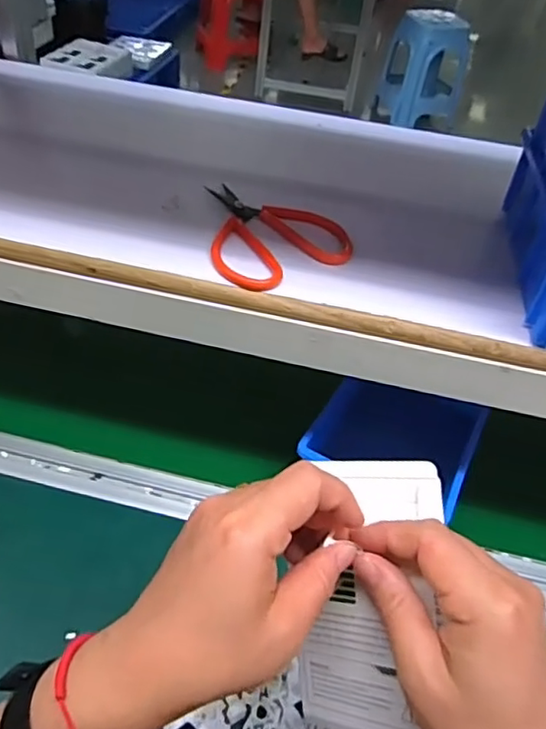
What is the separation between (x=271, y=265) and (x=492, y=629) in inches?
9.78

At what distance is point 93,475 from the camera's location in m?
0.547

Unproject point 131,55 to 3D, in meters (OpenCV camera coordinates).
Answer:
(-0.631, -1.377, 2.574)

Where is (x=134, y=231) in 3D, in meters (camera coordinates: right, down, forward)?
(-0.173, -0.168, 0.728)

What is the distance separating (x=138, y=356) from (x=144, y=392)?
5.8 cm

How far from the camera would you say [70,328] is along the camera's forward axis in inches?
34.37

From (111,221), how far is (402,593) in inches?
22.61

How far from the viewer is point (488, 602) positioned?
0.837 ft

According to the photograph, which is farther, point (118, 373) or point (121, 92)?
point (118, 373)

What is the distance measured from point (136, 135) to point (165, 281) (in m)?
0.368

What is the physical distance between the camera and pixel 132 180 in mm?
706

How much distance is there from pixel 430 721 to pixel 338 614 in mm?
72

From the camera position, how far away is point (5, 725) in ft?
0.885

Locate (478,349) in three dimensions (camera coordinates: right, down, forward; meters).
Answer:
(0.129, -0.012, 0.384)

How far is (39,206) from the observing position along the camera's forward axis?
2.165 feet

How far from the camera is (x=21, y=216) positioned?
647 mm

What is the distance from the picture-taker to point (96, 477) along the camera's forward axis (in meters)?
0.546

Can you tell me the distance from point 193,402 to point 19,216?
0.428 metres

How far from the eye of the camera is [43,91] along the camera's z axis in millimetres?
617
